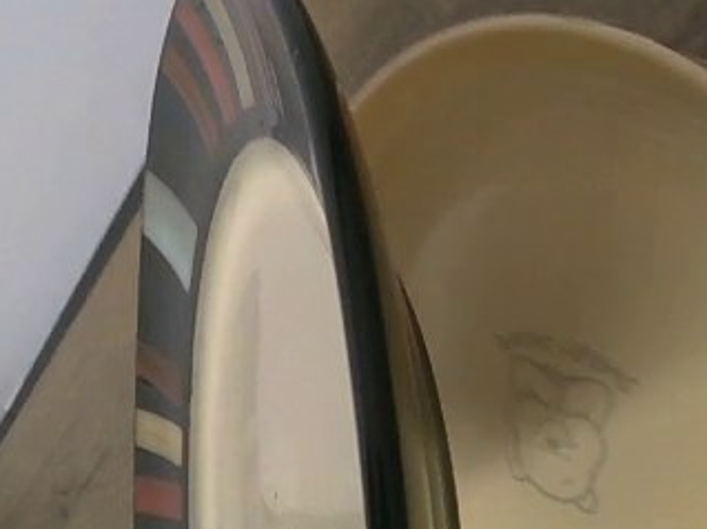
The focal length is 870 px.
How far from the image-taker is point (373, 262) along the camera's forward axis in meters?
0.09

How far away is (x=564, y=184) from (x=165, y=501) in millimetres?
141

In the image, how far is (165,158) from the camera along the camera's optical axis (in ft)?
0.73

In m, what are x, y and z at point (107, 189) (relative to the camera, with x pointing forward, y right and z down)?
(0.510, -0.142, -0.043)

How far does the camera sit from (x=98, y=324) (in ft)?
1.72

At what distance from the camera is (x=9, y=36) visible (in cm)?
38.8

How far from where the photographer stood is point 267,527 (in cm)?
20.1

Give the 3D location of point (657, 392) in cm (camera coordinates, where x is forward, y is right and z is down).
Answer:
(20.1, 7.2, 3.1)

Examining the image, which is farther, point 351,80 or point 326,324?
point 351,80

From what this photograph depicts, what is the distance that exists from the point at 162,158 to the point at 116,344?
0.995ft

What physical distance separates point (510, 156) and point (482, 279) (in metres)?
0.04

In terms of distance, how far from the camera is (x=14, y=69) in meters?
0.41

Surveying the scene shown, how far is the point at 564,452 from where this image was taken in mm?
224

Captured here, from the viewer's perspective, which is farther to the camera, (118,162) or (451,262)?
(118,162)

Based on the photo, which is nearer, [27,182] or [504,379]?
[504,379]

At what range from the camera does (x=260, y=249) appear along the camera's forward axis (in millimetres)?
194

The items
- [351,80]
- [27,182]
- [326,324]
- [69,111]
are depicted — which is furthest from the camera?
[27,182]

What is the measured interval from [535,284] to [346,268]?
0.475 ft

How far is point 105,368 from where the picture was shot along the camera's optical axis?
522 mm

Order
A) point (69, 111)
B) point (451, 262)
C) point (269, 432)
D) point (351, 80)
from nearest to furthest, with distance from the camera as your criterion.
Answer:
point (269, 432), point (451, 262), point (351, 80), point (69, 111)

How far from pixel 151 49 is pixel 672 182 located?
0.30 meters

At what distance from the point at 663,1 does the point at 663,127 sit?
1.85 inches

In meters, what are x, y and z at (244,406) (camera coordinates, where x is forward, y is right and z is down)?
(0.209, -0.026, 0.034)
